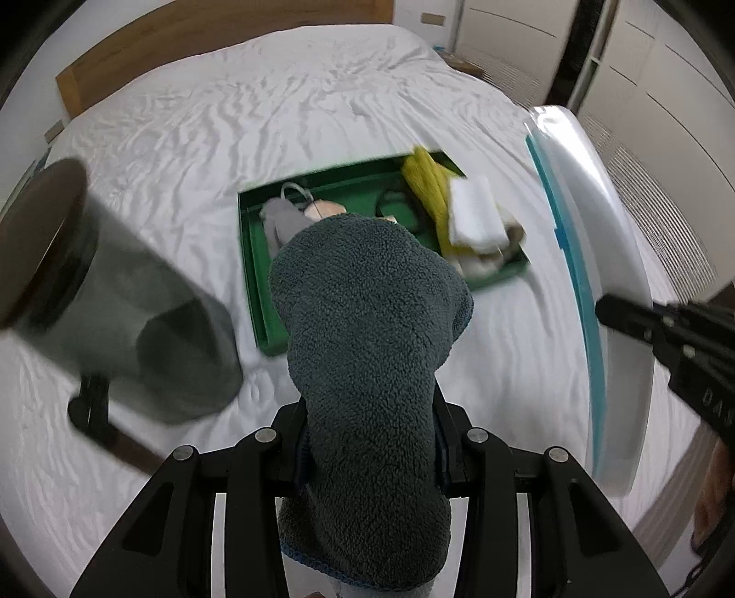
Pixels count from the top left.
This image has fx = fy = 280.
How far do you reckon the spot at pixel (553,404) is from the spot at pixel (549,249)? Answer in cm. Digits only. 20.9
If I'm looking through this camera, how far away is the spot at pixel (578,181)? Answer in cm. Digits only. 10.4
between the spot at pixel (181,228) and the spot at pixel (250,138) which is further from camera spot at pixel (250,138)
